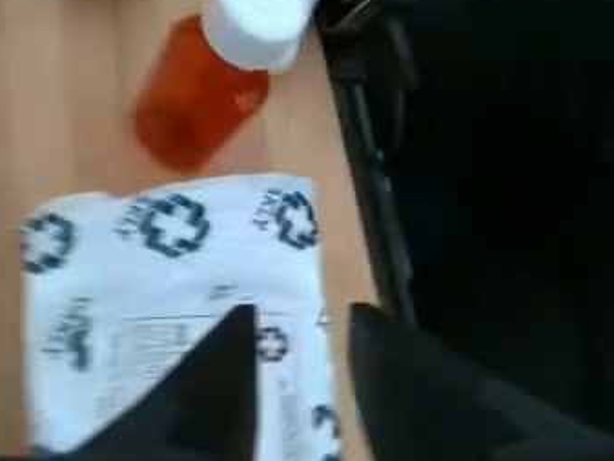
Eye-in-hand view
In terms of distance from the camera, by what margin does the spot at pixel (x=283, y=148) exceed the spot at pixel (x=201, y=350), in mm?
216 millimetres
Which is the far one, the spot at pixel (x=102, y=378) or the spot at pixel (x=525, y=274)?
the spot at pixel (x=525, y=274)
Who's closer to the camera, the spot at pixel (x=394, y=443) or the spot at pixel (x=51, y=241)?
the spot at pixel (x=394, y=443)
